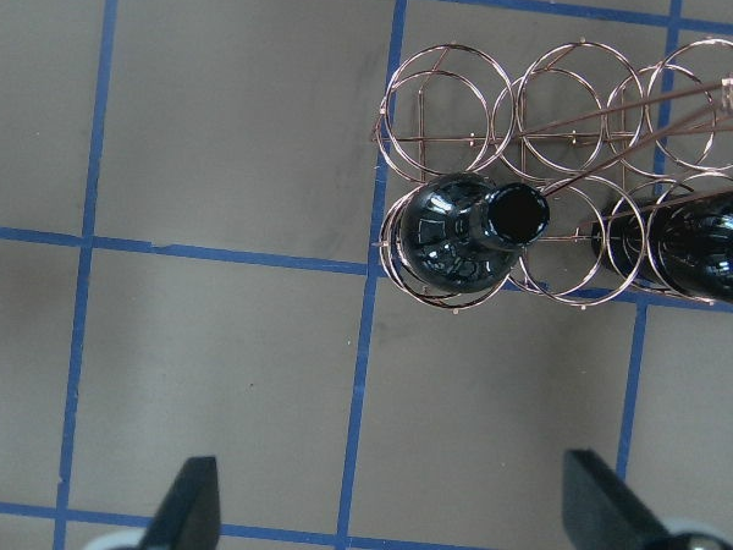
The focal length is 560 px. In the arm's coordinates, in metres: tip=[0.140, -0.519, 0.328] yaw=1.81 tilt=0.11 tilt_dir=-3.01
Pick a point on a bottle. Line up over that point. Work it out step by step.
Bottle: at (690, 235)
Spot straight below the gripper: (356, 331)
Error right in the image ≈ 0.201 m
Error up in the image ≈ 0.071 m
Image right, in the arm's axes = (cos(yaw), sin(yaw)) = (cos(1.81), sin(1.81)) = (-0.237, 0.972)
Image up, in the arm's axes = (-sin(yaw), cos(yaw)) = (-0.972, -0.237)
Move = error right * image right + error up * image up = 0.201 * (-0.237, 0.972) + 0.071 * (-0.972, -0.237) = (-0.117, 0.179) m
Goal = tip + move = (0.140, -0.519) + (-0.117, 0.179) = (0.023, -0.340) m
Length of the move = sqrt((-0.117)^2 + 0.179^2) = 0.214 m
Lined up before moving (within 0.02 m)? 0.214 >= 0.02, so no
